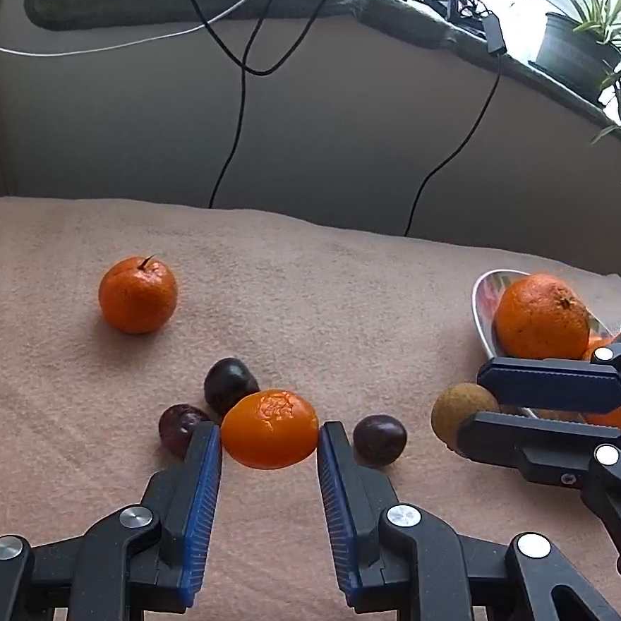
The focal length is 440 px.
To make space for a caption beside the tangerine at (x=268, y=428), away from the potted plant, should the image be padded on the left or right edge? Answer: left
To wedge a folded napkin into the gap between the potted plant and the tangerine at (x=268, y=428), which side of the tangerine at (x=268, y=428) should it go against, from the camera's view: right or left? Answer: right
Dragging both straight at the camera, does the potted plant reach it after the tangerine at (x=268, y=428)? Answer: yes
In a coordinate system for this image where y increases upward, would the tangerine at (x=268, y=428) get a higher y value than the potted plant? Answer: no
